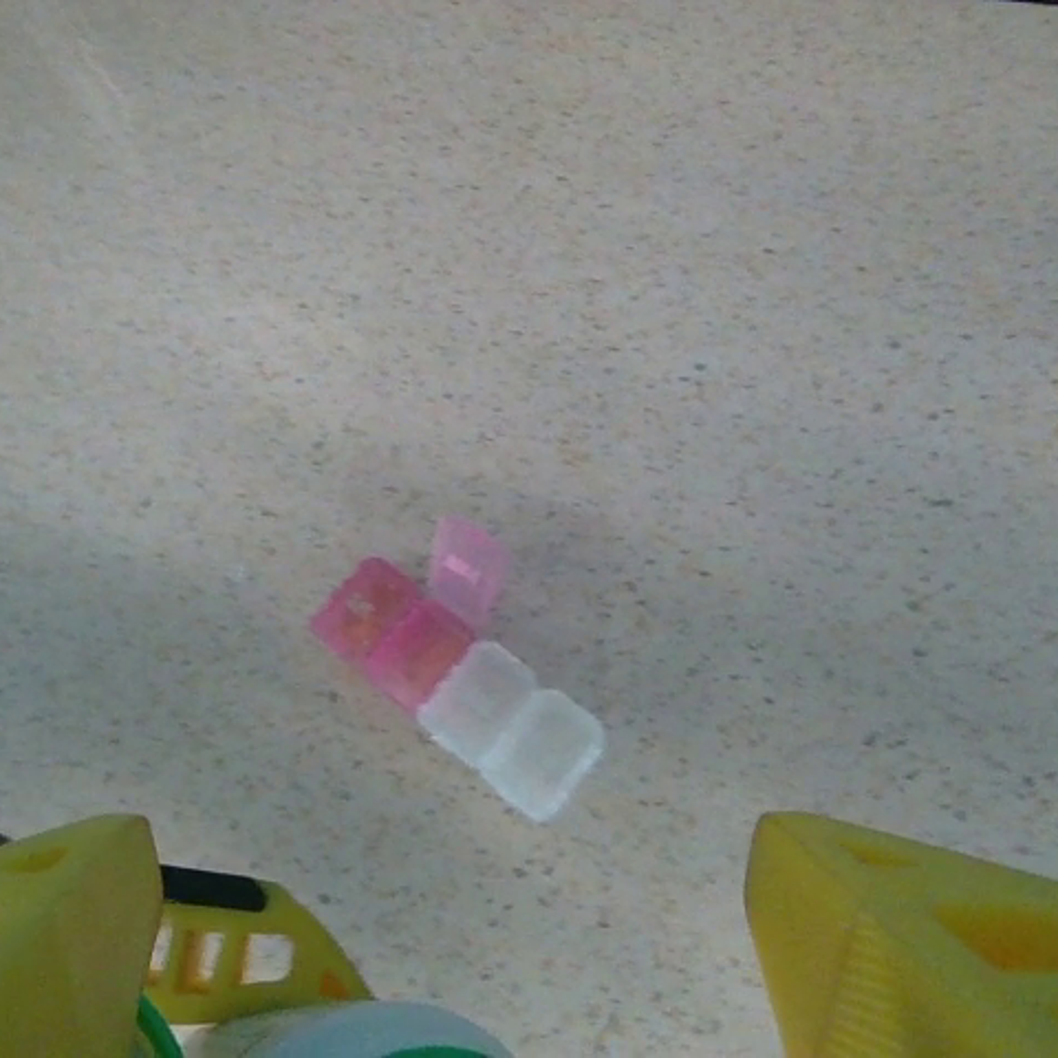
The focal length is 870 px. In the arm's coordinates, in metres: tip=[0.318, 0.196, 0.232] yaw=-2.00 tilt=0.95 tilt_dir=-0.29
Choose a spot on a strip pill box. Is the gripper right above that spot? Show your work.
Strip pill box: at (457, 673)
Going straight down, the gripper lands at: (578, 942)
Offset right in the picture ≈ -0.035 m
Offset up in the picture ≈ 0.088 m
Picture right, in the arm's axes = (cos(yaw), sin(yaw)) = (cos(-2.00), sin(-2.00)) = (-0.416, -0.909)
Picture up, in the arm's axes = (-sin(yaw), cos(yaw)) = (0.909, -0.416)
Move = offset right × picture right + offset up × picture up = -0.035 × (-0.416, -0.909) + 0.088 × (0.909, -0.416) = (0.095, -0.005) m
New position = tip + move = (0.318, 0.196) + (0.095, -0.005) = (0.413, 0.191) m
Length of the move = √(0.095² + (-0.005)²) = 0.095 m
Lined up (within 0.02 m)? 0.095 ≥ 0.02, so no
